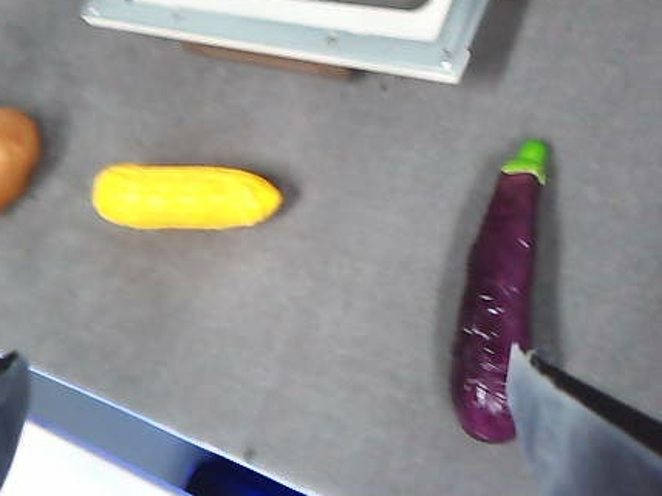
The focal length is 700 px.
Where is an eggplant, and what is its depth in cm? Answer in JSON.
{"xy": [498, 292], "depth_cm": 35.6}
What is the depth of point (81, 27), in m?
0.576
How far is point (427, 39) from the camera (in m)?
0.406
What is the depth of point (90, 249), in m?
0.504
